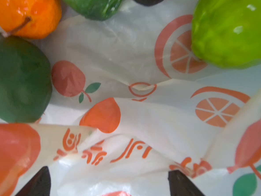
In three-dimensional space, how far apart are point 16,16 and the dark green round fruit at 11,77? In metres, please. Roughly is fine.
0.05
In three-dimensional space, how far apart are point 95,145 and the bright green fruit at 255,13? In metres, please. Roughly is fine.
0.18
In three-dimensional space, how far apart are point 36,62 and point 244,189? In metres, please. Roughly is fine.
0.27
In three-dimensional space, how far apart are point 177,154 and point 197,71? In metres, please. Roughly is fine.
0.09
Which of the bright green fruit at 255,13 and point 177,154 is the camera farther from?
point 177,154
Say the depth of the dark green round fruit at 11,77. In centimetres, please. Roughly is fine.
12
